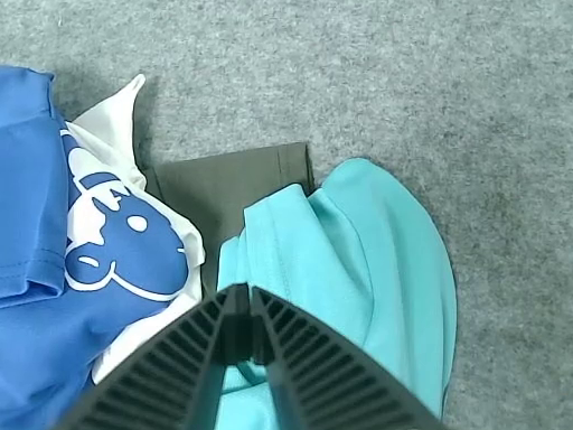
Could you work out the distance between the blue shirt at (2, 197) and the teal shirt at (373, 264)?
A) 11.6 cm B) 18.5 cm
B

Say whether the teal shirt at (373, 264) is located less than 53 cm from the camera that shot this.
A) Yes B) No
A

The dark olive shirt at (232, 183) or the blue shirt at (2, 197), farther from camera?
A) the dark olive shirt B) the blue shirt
A

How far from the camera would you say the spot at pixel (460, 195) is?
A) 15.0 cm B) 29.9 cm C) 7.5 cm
B

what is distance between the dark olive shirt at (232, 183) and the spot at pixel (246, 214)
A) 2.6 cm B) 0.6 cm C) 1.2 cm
A

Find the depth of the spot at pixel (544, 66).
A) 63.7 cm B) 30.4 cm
B

